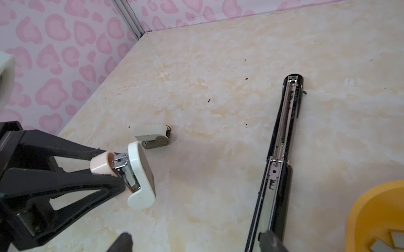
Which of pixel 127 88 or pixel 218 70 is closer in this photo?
pixel 218 70

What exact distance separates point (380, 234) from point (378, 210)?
0.036 m

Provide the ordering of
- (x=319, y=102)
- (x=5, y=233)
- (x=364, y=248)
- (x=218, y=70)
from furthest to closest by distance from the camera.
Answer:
(x=218, y=70), (x=319, y=102), (x=364, y=248), (x=5, y=233)

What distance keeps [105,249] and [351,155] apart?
355 mm

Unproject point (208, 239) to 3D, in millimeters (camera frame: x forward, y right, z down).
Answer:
(260, 8, 131)

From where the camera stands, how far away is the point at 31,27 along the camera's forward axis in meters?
0.562

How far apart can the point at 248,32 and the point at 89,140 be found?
449mm

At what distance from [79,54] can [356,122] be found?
754 mm

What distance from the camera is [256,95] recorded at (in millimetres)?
370

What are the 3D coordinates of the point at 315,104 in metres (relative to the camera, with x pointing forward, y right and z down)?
(0.313, 0.167, -0.030)

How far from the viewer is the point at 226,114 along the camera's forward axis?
0.370m

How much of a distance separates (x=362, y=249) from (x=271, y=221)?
8.0 centimetres

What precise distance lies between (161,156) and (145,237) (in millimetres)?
124

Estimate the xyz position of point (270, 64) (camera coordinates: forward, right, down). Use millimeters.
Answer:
(399, 129, -109)

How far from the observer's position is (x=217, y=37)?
53.7 centimetres

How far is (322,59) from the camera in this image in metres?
0.359

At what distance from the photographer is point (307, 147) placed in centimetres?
28.0

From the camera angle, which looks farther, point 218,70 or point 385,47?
point 218,70

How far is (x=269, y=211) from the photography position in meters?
0.228

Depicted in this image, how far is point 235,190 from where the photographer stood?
0.930 ft

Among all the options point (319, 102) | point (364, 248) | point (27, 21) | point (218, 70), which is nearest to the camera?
point (364, 248)

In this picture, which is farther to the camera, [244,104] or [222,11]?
[222,11]

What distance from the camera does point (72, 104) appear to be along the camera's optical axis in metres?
0.675
